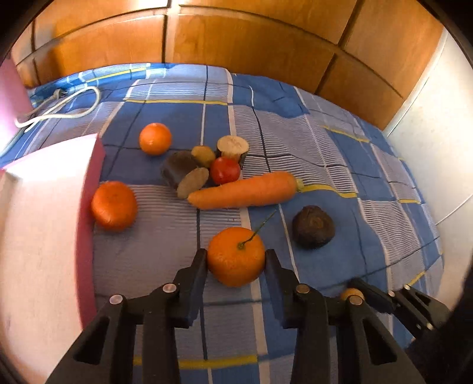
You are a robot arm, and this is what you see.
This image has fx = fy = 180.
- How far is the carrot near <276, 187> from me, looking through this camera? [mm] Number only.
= 158
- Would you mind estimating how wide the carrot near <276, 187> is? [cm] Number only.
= 2.4
